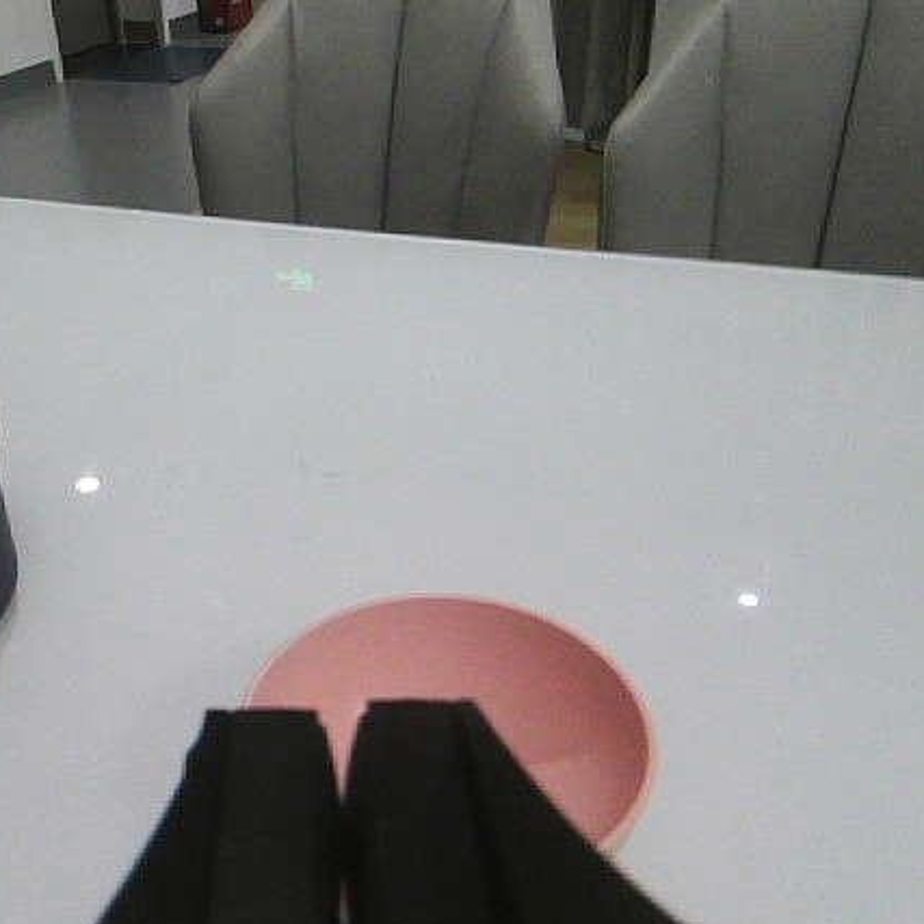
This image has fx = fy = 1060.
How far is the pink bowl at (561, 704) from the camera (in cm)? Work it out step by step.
Actual size ≈ 13.0 cm
Edge pixels: (283, 649), (653, 755)
Apparent size = √((653 − 283)² + (755 − 649)²) = 385 px
Depth = focal length × actual size / apparent size = 1060 × 13.0 / 385 = 35.8 cm
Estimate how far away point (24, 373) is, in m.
0.726
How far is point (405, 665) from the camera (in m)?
0.410
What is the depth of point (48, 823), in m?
0.395
